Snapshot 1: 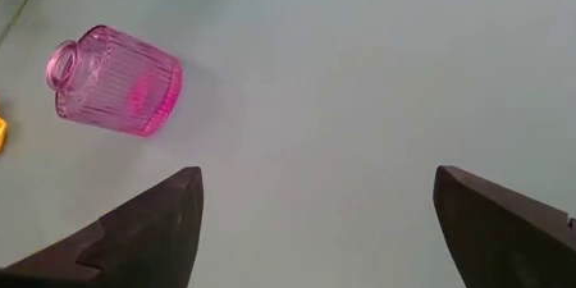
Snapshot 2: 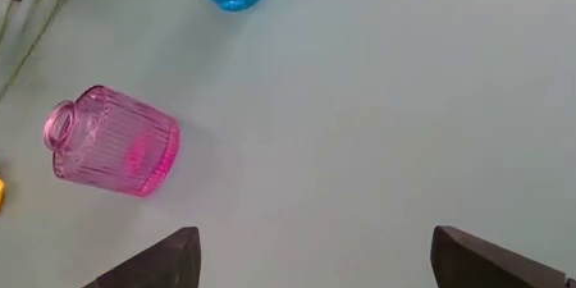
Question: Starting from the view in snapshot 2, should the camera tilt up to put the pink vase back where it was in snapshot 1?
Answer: no

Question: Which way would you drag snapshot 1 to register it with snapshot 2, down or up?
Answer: down

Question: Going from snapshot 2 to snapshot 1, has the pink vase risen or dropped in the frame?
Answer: risen

